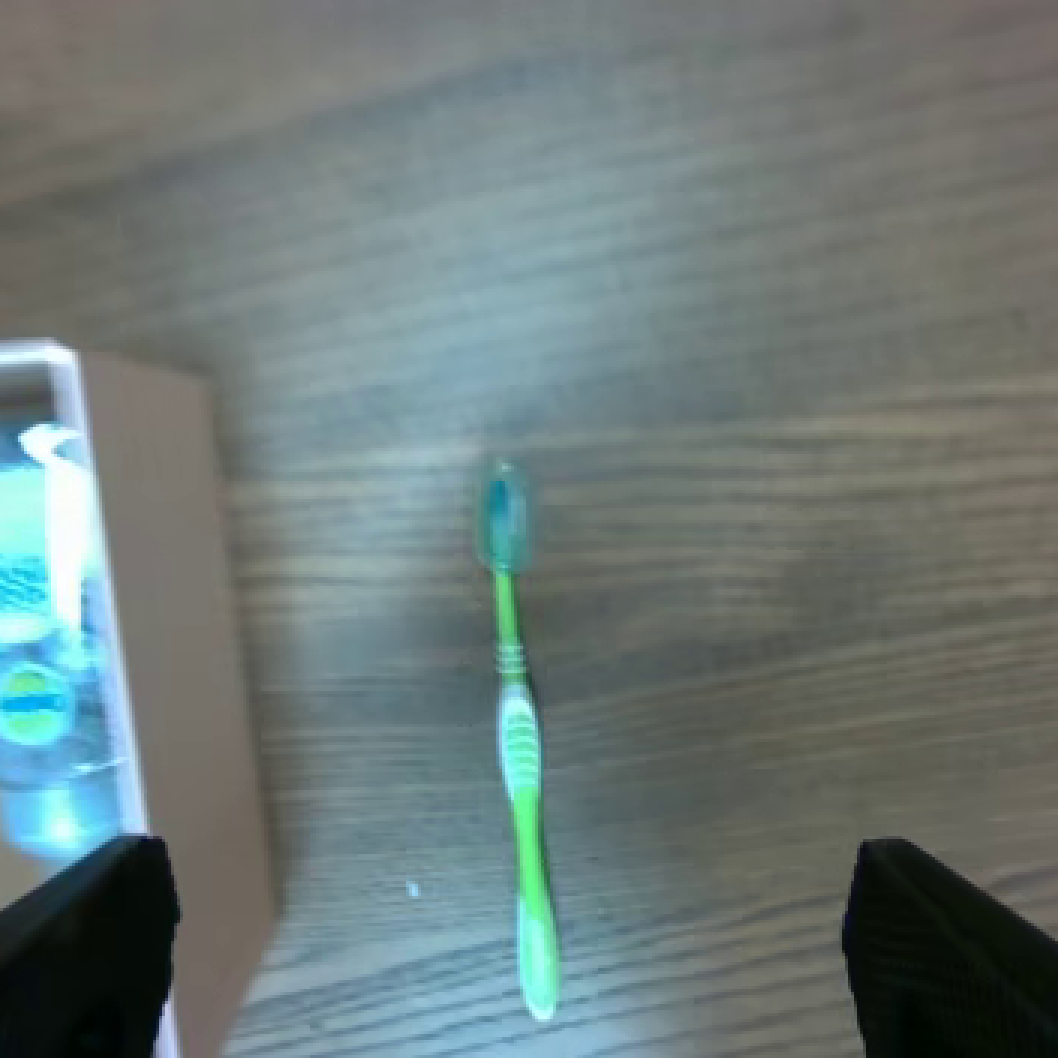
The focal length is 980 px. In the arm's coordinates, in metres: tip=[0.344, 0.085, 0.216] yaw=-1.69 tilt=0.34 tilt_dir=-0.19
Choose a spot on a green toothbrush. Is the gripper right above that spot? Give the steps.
Green toothbrush: pixel (506, 494)
Going straight down, the gripper lands at: (479, 578)
Error right in the image ~ 0.008 m
Error up in the image ~ 0.027 m
Image right, in the arm's axes = (cos(yaw), sin(yaw)) = (cos(-1.69), sin(-1.69)) = (-0.119, -0.993)
Image up, in the arm's axes = (-sin(yaw), cos(yaw)) = (0.993, -0.119)
Move = error right * image right + error up * image up = 0.008 * (-0.119, -0.993) + 0.027 * (0.993, -0.119) = (0.026, -0.011) m
Goal = tip + move = (0.344, 0.085) + (0.026, -0.011) = (0.370, 0.074) m
Distance to move = sqrt(0.026**2 + (-0.011)**2) = 0.028 m
Lined up (within 0.02 m)? 0.028 >= 0.02, so no
